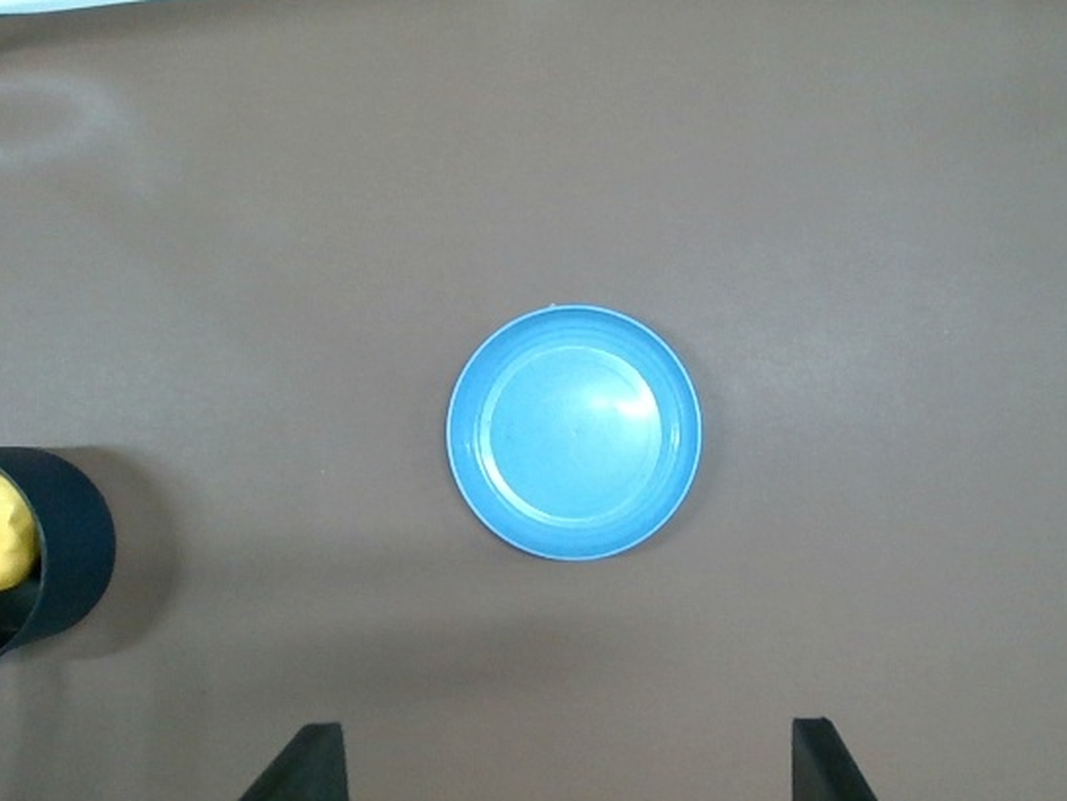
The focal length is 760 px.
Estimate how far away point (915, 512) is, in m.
0.604
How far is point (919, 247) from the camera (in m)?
0.600
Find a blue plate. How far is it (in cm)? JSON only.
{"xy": [572, 406], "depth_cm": 60.4}
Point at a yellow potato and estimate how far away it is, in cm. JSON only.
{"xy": [12, 523], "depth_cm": 57.6}
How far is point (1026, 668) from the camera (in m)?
0.604
